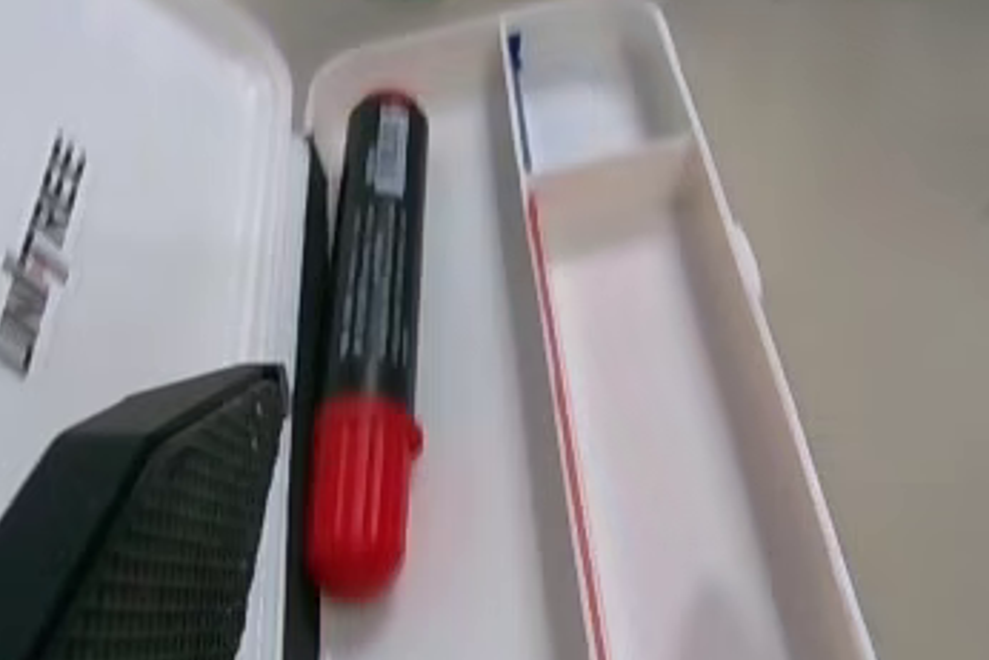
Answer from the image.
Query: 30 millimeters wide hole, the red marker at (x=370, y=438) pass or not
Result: yes
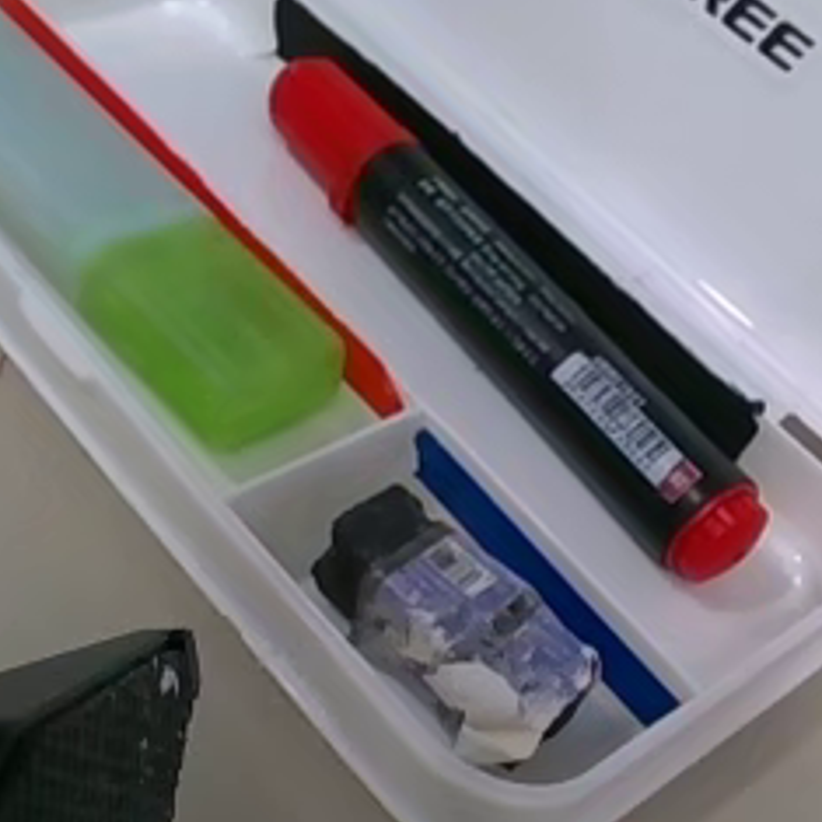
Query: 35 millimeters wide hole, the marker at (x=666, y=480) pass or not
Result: yes
